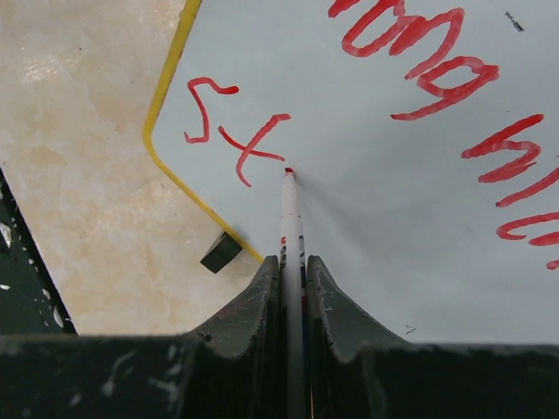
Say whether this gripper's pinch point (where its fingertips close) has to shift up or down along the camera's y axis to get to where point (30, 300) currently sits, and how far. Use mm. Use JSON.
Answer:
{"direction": "down", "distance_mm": 40}

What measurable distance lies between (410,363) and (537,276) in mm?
147

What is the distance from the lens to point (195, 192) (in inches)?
9.25

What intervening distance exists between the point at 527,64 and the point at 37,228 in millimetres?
289

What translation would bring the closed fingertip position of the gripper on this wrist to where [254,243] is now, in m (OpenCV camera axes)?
(-0.022, 0.000, 0.086)

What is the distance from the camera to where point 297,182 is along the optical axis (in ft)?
0.608

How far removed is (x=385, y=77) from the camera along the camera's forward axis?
131 millimetres

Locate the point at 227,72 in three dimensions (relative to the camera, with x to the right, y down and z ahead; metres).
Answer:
(-0.022, -0.060, 0.167)

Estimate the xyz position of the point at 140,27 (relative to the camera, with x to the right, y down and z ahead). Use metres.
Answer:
(-0.091, -0.120, 0.255)

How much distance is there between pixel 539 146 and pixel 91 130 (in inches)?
10.06

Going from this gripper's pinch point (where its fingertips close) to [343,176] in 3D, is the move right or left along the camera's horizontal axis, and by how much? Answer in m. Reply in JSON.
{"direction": "right", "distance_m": 0.022}

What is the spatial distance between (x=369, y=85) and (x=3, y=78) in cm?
24.6

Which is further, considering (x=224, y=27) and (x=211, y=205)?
(x=211, y=205)

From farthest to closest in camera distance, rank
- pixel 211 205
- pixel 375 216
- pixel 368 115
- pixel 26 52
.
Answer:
pixel 26 52, pixel 211 205, pixel 375 216, pixel 368 115

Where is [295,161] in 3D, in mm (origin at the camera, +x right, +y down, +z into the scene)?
(8, -22, 178)

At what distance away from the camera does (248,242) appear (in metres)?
0.237

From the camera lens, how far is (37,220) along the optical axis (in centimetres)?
26.3

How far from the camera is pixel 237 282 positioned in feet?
0.882

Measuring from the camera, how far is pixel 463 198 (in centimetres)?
14.2

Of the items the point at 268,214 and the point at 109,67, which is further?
the point at 109,67

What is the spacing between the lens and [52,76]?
0.256 m

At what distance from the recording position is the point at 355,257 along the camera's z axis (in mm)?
197

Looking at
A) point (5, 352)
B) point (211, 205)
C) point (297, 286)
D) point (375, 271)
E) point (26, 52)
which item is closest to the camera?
point (5, 352)

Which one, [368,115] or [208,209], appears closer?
[368,115]

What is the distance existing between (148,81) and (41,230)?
12.3cm

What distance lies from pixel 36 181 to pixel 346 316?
254 mm

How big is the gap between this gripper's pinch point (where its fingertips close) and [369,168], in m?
0.050
